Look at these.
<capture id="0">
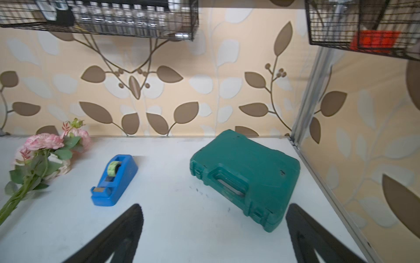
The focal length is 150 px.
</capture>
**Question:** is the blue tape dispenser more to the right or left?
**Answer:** left

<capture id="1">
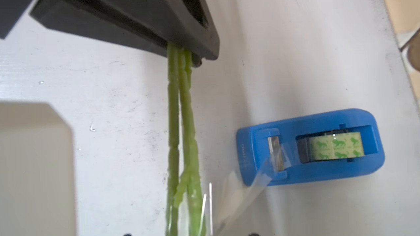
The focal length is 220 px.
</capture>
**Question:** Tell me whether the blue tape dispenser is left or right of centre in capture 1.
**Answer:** right

